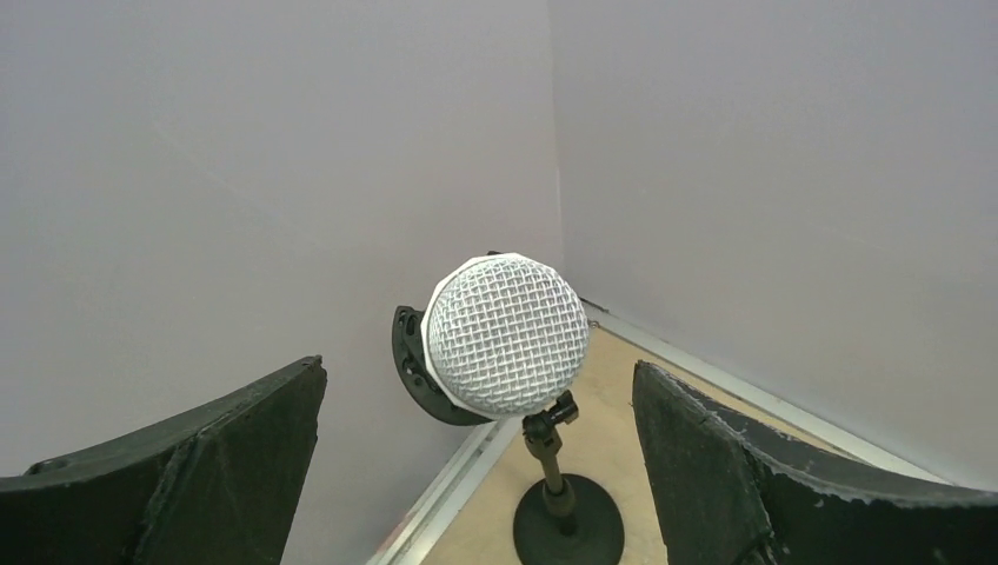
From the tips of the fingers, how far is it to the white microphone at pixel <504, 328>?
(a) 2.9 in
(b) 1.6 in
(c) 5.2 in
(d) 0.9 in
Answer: (d) 0.9 in
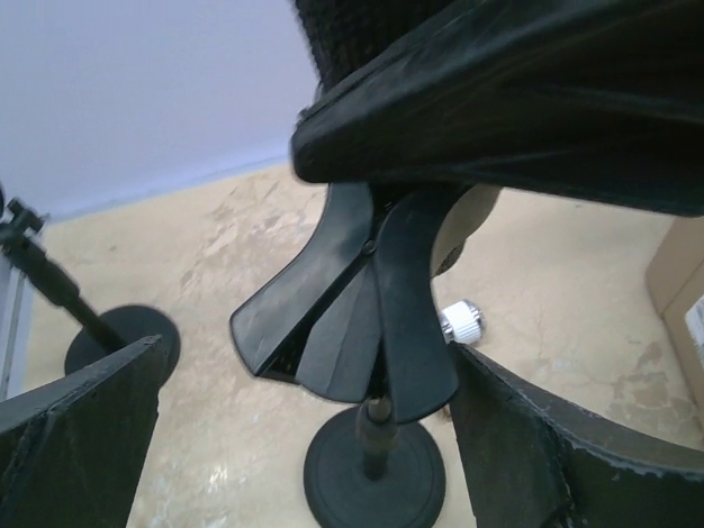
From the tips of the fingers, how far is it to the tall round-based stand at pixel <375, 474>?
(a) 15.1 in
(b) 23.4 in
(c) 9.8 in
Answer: (c) 9.8 in
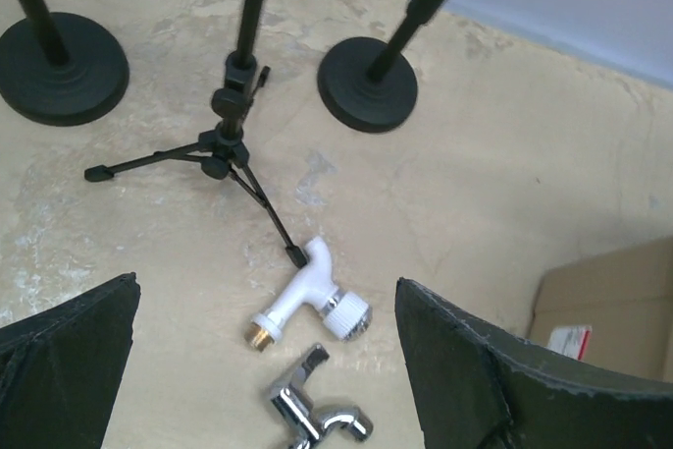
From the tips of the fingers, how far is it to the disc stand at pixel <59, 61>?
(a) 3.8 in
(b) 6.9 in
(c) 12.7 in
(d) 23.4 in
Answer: (c) 12.7 in
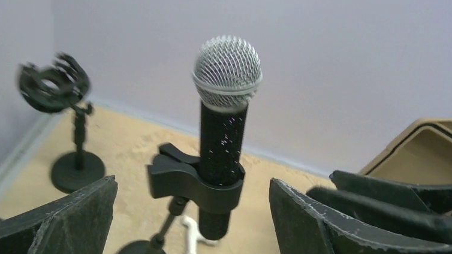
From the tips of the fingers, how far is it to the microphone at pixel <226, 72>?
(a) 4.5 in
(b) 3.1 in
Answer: (b) 3.1 in
